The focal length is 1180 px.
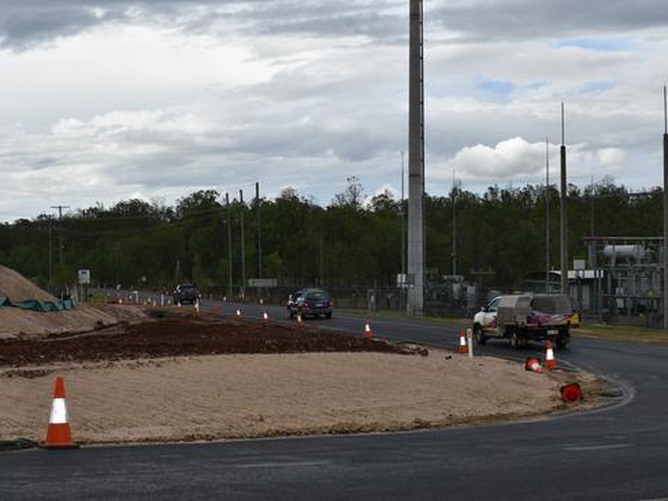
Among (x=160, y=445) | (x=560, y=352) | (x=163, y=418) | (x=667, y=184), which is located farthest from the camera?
(x=667, y=184)

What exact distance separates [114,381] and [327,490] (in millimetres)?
13305

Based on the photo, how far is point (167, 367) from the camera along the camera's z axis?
2771cm

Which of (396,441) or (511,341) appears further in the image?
(511,341)

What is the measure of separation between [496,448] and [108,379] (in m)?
10.9

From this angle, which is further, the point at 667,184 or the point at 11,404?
the point at 667,184

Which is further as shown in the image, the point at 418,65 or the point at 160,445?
the point at 418,65

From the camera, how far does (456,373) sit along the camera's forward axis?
2992cm

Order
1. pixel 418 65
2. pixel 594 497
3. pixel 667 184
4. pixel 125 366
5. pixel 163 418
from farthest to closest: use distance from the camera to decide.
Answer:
pixel 418 65, pixel 667 184, pixel 125 366, pixel 163 418, pixel 594 497

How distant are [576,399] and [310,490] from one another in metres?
13.8

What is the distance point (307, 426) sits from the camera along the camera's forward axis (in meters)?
19.4

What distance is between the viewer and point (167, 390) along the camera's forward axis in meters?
23.4

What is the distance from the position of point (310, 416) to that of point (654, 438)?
20.9 ft

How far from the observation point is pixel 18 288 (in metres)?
64.9

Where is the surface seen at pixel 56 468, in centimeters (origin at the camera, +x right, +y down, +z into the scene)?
(-307, 242, 1304)

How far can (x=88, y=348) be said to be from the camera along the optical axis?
117 ft

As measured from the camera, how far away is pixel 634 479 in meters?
12.7

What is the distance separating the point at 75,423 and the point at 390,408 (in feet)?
21.9

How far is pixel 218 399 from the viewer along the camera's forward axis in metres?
22.7

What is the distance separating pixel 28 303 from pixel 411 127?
27090mm

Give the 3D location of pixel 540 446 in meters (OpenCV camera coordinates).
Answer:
(2.79, 2.66, 16.10)

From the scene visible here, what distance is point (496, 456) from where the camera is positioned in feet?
48.9

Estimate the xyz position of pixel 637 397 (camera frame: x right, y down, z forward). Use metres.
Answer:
(6.41, 3.11, 25.20)
